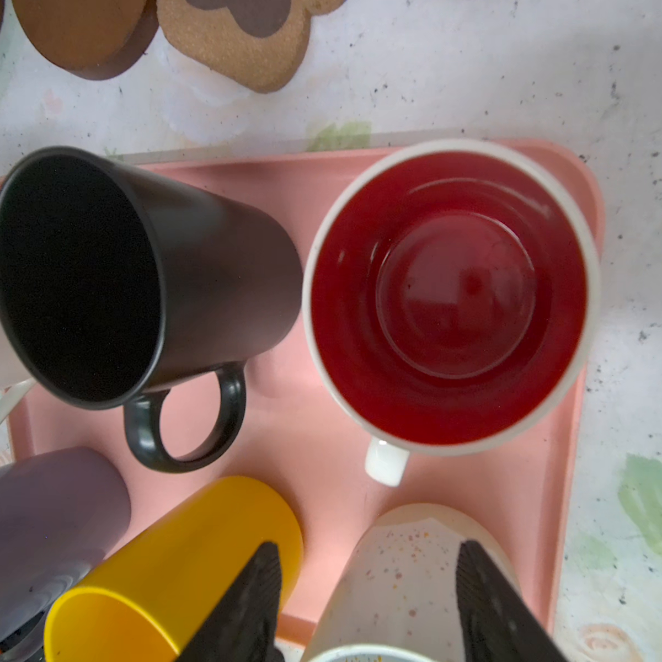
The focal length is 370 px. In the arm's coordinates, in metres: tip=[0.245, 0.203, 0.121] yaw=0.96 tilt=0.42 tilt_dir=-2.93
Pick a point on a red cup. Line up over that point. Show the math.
Red cup: at (453, 267)
Spot straight below the gripper: (427, 410)
Offset right in the image ≈ 0.012 m
Offset up in the image ≈ 0.070 m
Image right, in the arm's axes = (cos(yaw), sin(yaw)) = (cos(0.96), sin(0.96)) = (0.574, 0.819)
Image up, in the arm's axes = (-sin(yaw), cos(yaw)) = (-0.819, 0.574)
Move = offset right × image right + offset up × image up = 0.012 × (0.574, 0.819) + 0.070 × (-0.819, 0.574) = (-0.050, 0.050) m
Target = tip + move = (0.245, 0.203) + (-0.050, 0.050) = (0.195, 0.253) m
Distance to move = √((-0.050)² + 0.050²) = 0.071 m
Already lined up (within 0.02 m)? 0.071 ≥ 0.02, so no
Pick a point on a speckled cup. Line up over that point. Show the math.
Speckled cup: at (391, 614)
Spot straight below the gripper: (427, 410)
Offset right in the image ≈ 0.001 m
Offset up in the image ≈ -0.038 m
Image right, in the arm's axes = (cos(yaw), sin(yaw)) = (cos(0.96), sin(0.96)) = (0.574, 0.819)
Image up, in the arm's axes = (-sin(yaw), cos(yaw)) = (-0.819, 0.574)
Move = offset right × image right + offset up × image up = 0.001 × (0.574, 0.819) + (-0.038) × (-0.819, 0.574) = (0.032, -0.021) m
Target = tip + move = (0.245, 0.203) + (0.032, -0.021) = (0.277, 0.182) m
Distance to move = √(0.032² + (-0.021)²) = 0.038 m
Already lined up (within 0.02 m)? 0.038 ≥ 0.02, so no
